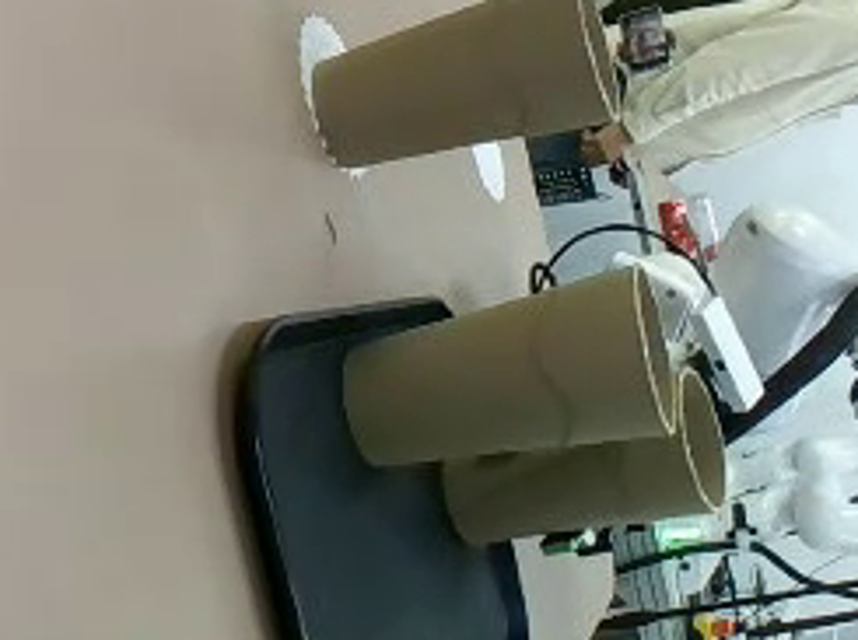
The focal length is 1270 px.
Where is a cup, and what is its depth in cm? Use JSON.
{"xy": [513, 68], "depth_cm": 63.6}
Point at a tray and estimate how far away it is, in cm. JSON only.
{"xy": [404, 620], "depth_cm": 66.4}
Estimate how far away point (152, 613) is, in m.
0.441
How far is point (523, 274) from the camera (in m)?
1.187
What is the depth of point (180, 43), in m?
0.544
